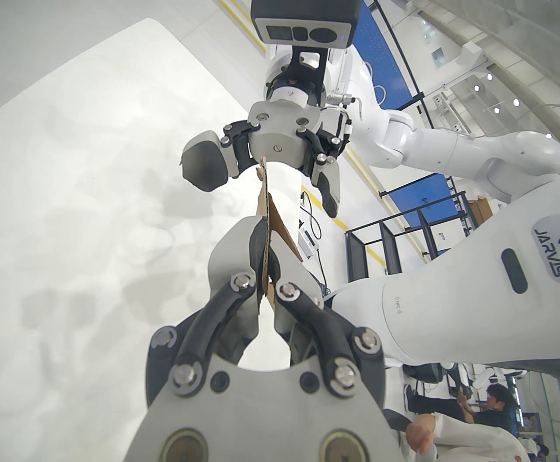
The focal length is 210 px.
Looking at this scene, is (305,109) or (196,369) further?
(305,109)

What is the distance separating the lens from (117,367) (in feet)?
0.772

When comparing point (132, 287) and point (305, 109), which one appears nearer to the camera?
point (305, 109)

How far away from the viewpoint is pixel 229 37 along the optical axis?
76.35 inches

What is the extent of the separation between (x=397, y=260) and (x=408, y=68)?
2.389 m

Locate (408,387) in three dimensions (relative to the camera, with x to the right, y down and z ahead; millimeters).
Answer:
(1695, 1837, 2372)

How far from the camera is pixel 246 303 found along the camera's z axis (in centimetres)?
8.3

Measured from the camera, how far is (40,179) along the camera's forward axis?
23.5cm

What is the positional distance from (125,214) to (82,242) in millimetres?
66

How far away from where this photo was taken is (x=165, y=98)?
1.351 ft

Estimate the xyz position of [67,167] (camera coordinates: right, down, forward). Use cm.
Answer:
(-26.4, -8.9, 26.0)

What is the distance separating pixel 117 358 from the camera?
238 mm

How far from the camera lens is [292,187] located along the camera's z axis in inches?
27.21

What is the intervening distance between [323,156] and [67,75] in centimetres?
40.9

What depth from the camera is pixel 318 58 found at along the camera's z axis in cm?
19.3

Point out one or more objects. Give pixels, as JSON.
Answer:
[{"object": "thin sheet", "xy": [281, 231]}]

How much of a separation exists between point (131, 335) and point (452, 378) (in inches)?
190.99

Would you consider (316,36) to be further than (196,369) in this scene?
Yes
